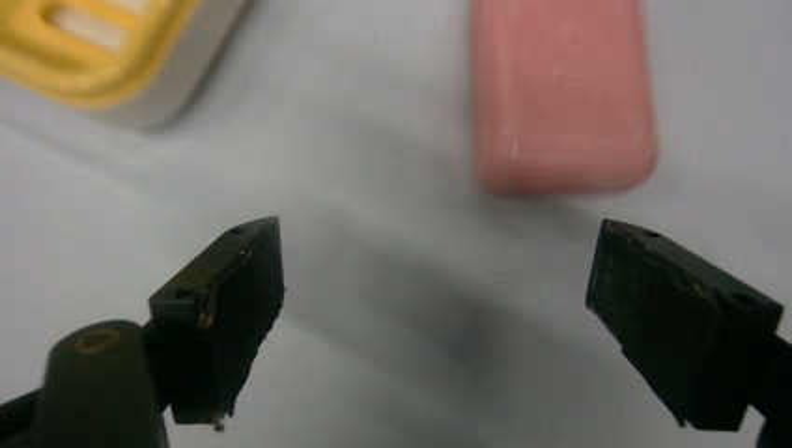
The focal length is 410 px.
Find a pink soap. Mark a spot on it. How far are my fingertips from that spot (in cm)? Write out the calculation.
Where the fingertips would meet: at (427, 247), depth ≈ 11.2 cm
Pink soap: at (565, 116), depth ≈ 12.1 cm
Ahead = object depth − fingertip depth = 12.1 − 11.2 = 0.9 cm
Right of the fingertips ≈ 4.2 cm
Down from the fingertips ≈ -3.9 cm
Distance = √(ahead² + right² + down²) = √(0.9² + 4.2² + (-3.9)²) = 5.8 cm
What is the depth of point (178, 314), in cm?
6.3
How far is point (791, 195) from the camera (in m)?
0.142
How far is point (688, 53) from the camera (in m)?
0.150
